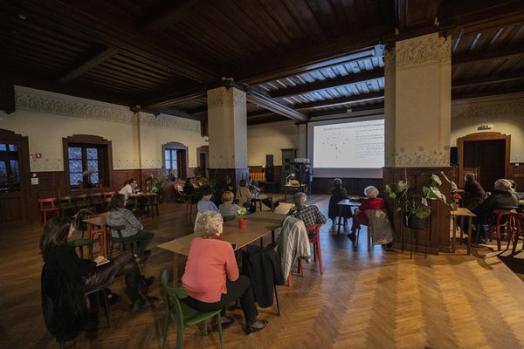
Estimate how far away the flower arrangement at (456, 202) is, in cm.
374.4
